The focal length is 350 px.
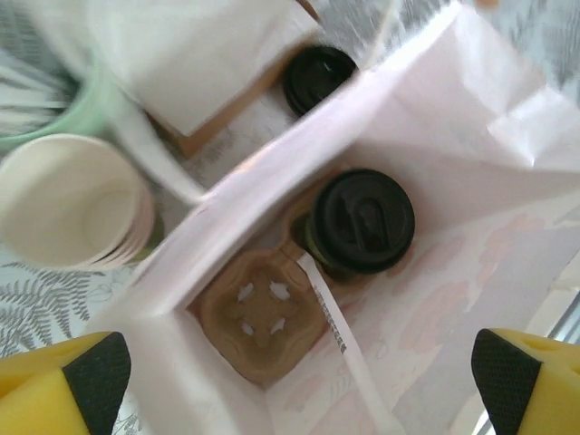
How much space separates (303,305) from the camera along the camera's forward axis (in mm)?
355

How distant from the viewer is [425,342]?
194mm

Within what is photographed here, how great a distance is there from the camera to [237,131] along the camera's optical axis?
16.08 inches

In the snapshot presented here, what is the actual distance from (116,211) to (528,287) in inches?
12.62

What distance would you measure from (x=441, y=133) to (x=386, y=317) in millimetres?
134

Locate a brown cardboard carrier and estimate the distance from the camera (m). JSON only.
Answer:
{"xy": [263, 313], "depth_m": 0.369}

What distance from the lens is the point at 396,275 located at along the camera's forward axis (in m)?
0.308

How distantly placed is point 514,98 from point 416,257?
0.516ft

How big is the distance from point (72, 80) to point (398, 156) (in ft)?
0.812

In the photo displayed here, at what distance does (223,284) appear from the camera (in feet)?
1.101

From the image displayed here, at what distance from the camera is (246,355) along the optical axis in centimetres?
32.6

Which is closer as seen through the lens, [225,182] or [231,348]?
[225,182]

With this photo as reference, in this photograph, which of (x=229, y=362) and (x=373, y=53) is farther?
(x=373, y=53)

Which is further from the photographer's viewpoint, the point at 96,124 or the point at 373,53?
the point at 373,53

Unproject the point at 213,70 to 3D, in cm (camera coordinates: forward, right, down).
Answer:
(36.6, -8.3, -15.4)

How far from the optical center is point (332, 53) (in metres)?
0.402

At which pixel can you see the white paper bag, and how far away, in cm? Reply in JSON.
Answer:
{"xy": [507, 118], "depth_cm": 17.9}

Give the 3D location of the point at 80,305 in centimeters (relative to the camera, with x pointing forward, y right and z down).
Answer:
(35.3, -21.5, 8.9)

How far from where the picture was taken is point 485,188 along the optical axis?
22.7 cm
